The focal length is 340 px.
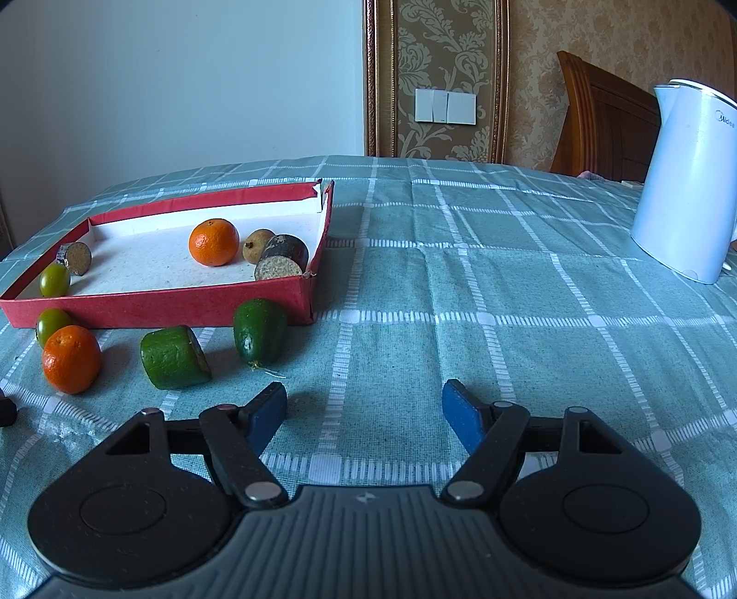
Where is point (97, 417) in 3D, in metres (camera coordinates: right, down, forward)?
(-0.152, 0.063, 0.145)

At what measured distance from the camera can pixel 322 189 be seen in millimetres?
348

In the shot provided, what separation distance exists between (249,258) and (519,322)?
0.207 meters

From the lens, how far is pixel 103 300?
0.615 feet

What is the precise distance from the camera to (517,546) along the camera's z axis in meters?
0.040

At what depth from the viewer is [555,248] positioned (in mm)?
307

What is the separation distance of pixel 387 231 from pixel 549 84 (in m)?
0.990

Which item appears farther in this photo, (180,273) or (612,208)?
(612,208)

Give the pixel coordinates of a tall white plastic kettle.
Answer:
[691,184]

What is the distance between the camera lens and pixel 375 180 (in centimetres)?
47.3

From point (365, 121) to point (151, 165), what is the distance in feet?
1.963

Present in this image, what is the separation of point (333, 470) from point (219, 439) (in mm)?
74

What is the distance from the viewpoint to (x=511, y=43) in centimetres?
69.4

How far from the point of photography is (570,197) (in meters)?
0.465

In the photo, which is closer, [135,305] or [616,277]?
[135,305]

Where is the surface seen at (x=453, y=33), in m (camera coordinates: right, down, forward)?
(0.229, -0.703, 0.660)

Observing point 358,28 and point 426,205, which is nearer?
point 426,205

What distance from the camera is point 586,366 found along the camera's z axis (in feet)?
0.581
